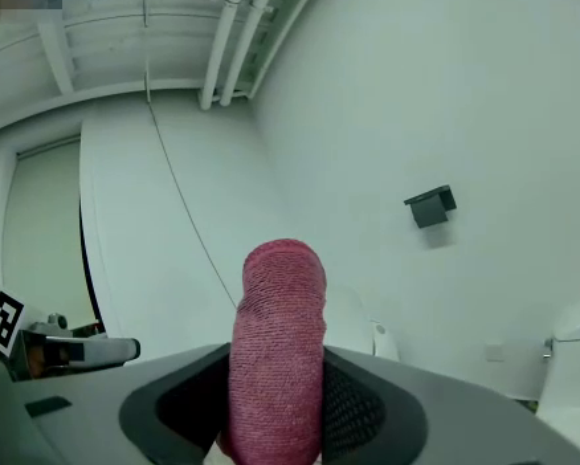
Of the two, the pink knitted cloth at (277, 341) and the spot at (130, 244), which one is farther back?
the spot at (130, 244)
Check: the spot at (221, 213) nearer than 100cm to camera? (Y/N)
N
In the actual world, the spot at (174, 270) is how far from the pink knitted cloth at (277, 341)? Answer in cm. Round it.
roughly 139cm
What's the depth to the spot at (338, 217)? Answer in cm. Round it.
127cm, roughly.
